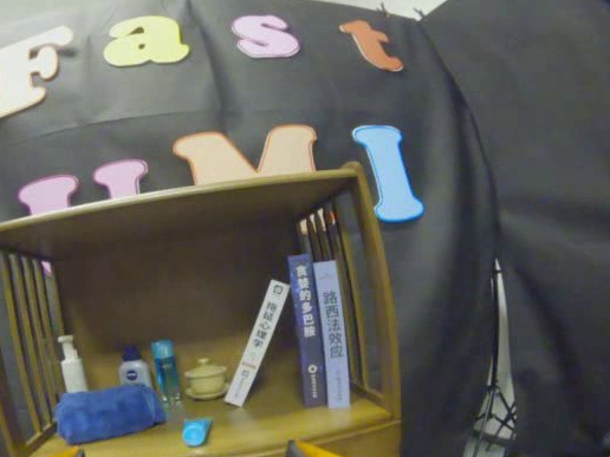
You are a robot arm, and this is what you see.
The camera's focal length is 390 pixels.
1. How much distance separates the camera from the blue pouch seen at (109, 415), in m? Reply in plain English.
Seen from the camera, the blue pouch seen at (109, 415) lies at a depth of 0.449 meters.
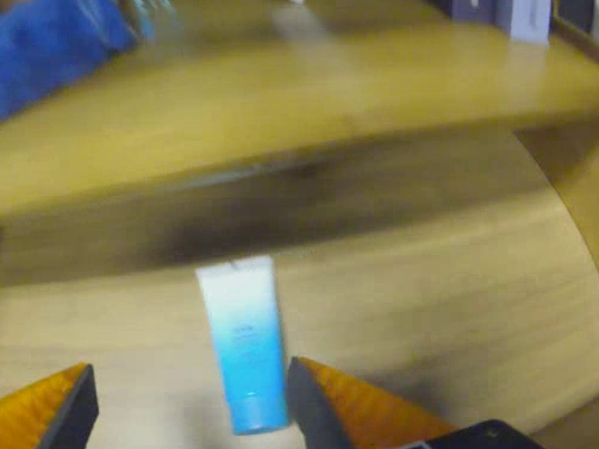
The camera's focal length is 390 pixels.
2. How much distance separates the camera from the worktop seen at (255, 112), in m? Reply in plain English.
Seen from the camera, the worktop seen at (255, 112) lies at a depth of 0.181 meters.
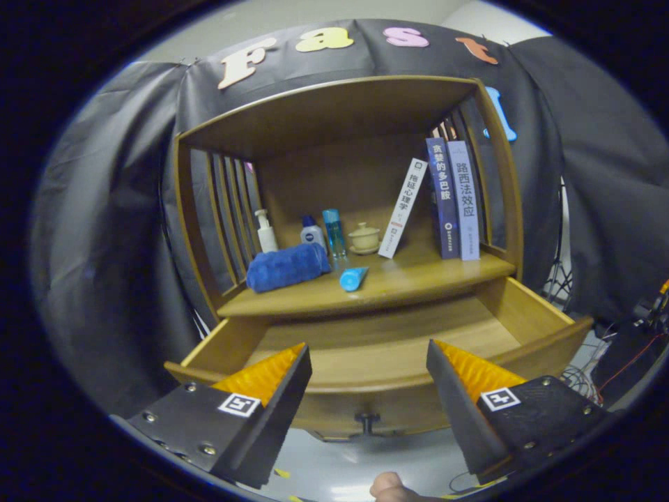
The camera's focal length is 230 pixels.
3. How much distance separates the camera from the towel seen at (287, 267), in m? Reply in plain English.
Seen from the camera, the towel seen at (287, 267) lies at a depth of 0.437 meters.
